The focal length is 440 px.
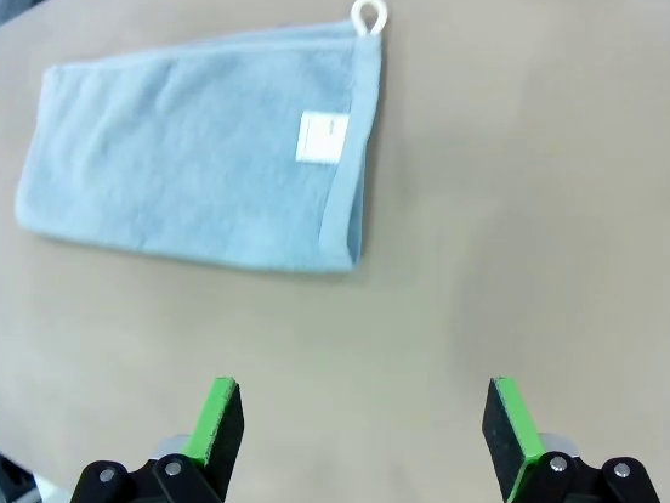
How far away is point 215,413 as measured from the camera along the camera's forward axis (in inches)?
4.76

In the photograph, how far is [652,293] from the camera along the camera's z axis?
23.9cm

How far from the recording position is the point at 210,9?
30.7cm

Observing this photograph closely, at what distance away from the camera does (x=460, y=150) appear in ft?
0.880

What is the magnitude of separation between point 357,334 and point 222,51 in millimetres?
233

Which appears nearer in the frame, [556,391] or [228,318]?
[556,391]

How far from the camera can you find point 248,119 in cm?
30.5

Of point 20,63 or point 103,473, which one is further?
point 20,63

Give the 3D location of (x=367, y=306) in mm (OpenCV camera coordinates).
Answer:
(22, 38, 298)

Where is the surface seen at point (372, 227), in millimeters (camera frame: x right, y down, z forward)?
(24, -16, 291)

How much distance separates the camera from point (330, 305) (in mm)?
305

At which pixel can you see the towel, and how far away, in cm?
(194,193), 32.4 cm

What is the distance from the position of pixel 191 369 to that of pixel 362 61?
275 mm

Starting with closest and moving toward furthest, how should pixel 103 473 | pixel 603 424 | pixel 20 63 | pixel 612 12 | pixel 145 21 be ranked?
pixel 103 473 < pixel 612 12 < pixel 603 424 < pixel 145 21 < pixel 20 63

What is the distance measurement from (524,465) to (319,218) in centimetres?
22.4

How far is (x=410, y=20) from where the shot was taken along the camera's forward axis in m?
0.267

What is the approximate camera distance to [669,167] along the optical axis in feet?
0.744

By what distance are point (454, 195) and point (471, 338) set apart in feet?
0.313
